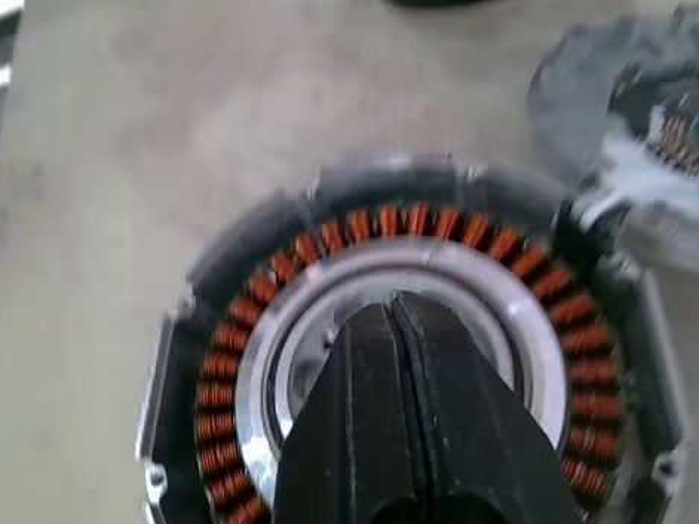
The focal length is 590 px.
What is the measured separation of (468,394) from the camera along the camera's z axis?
6.7 cm

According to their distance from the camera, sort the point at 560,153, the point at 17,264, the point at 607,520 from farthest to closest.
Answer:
the point at 17,264
the point at 560,153
the point at 607,520

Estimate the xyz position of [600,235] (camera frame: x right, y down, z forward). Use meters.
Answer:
(0.047, -0.005, 0.109)

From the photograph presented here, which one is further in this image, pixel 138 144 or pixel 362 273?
pixel 138 144

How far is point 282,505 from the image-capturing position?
0.060 meters

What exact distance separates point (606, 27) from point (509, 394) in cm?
12.9

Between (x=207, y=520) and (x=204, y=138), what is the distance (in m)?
0.131

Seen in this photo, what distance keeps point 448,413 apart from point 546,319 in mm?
53

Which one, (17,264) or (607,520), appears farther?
(17,264)

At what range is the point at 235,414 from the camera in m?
0.117

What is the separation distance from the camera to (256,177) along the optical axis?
185 mm

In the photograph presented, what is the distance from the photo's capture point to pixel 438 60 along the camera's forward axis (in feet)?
0.629

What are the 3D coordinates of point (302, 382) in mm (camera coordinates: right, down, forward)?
(-10, 24, 118)

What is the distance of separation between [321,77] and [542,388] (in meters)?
0.136

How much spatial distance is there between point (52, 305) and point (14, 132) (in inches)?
3.56

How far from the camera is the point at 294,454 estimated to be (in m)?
0.065

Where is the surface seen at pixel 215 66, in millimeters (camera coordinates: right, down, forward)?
(-50, -73, 217)

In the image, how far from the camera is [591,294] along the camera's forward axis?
0.114 metres

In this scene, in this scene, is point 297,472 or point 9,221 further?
point 9,221

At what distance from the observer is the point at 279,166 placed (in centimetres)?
18.4

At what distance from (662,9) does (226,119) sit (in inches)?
5.67

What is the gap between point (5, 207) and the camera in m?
0.207

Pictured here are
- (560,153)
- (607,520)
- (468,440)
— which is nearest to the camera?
(468,440)
